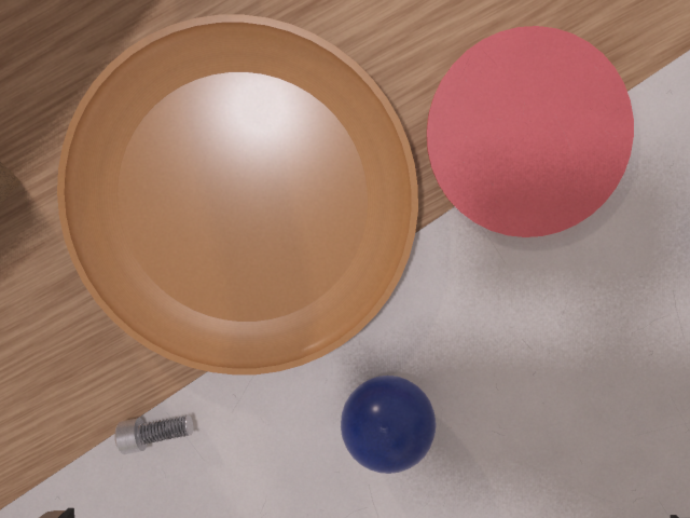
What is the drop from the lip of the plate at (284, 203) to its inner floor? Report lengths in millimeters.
11
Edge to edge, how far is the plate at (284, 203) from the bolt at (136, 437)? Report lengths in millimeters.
26
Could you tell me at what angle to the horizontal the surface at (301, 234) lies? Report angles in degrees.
0
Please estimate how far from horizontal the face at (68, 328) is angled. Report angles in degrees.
0
